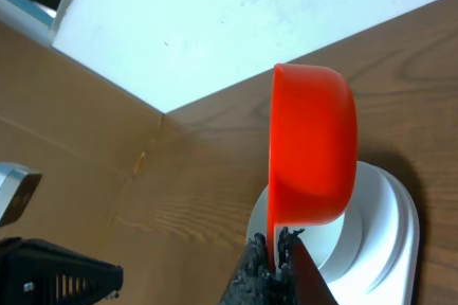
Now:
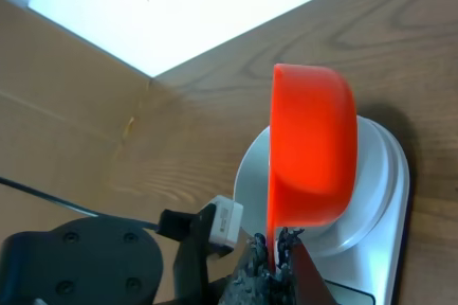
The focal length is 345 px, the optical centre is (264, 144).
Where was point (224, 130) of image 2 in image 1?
[235, 170]
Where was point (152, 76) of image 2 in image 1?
[165, 112]
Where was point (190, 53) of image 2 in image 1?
[203, 92]
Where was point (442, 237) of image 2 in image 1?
[453, 289]
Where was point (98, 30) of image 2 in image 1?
[116, 68]
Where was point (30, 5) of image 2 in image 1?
[53, 45]
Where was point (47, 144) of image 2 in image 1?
[59, 177]
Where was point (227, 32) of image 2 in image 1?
[240, 74]
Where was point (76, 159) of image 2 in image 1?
[87, 192]
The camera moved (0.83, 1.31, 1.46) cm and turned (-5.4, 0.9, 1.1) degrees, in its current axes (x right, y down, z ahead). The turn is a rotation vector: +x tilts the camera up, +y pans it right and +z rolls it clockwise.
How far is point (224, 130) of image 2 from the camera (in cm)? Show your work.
Match in image 1: (235, 170)
Lens distortion: small
With the camera's turn undone = (235, 170) rotated by (5.4, -0.9, -1.1) degrees = (230, 138)
Disparity in y = 138 - 130 = 8 px, too small to triangulate
Estimated depth: about 58.3 cm
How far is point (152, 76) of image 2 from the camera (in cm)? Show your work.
Match in image 1: (165, 112)
Lens distortion: small
With the camera's turn undone = (165, 112) rotated by (5.4, -0.9, -1.1) degrees = (157, 81)
Disparity in x = 157 - 152 = 5 px, too small to triangulate
Estimated depth: about 103.1 cm
